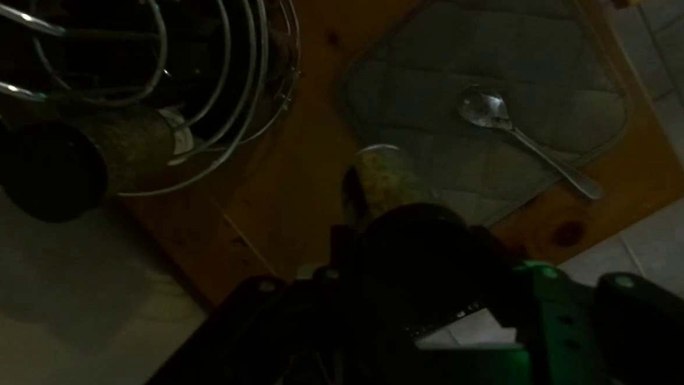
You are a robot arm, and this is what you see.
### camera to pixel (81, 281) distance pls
About 38.8 cm

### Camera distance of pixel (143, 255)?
About 45.7 cm

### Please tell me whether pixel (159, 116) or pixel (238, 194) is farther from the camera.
Pixel (238, 194)

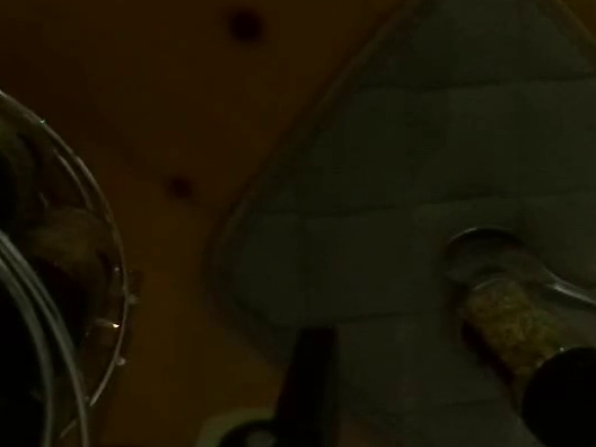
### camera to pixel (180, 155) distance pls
About 37.5 cm

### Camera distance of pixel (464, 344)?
About 40.2 cm

